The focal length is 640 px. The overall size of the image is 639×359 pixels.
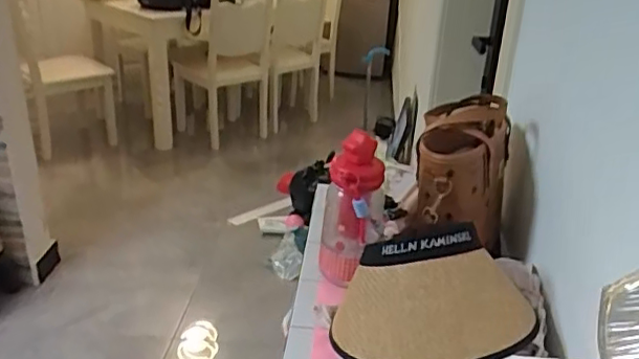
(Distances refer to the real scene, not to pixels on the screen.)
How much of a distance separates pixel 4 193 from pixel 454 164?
2.192 m

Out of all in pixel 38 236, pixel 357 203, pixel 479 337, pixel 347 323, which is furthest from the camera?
pixel 38 236

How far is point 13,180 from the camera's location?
98.19 inches

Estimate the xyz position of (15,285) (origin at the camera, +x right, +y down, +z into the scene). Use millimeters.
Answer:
(-1223, 428, 2606)

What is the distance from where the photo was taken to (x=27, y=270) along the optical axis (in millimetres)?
2651

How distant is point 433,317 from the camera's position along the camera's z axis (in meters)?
0.634

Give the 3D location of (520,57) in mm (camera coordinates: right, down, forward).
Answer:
(242, -147, 761)

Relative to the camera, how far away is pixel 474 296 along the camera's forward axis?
651 mm

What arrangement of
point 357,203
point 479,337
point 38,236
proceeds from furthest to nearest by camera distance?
point 38,236 → point 357,203 → point 479,337

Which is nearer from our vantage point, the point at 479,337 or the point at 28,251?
the point at 479,337

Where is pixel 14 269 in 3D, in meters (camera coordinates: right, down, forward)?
(-1.236, 0.367, 2.627)

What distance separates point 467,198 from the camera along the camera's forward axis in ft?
2.705

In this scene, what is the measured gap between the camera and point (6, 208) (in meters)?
2.530

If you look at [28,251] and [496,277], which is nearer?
[496,277]

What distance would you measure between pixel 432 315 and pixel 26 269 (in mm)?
2413

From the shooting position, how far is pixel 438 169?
80.2 cm

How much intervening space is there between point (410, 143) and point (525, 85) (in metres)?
2.103

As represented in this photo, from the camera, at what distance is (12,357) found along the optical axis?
2.256m

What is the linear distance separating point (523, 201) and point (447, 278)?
0.367 meters

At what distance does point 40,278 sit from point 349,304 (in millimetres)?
2269

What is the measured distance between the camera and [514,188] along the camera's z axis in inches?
38.27

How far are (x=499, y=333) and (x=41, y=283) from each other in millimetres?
2427

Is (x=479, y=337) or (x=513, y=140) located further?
(x=513, y=140)
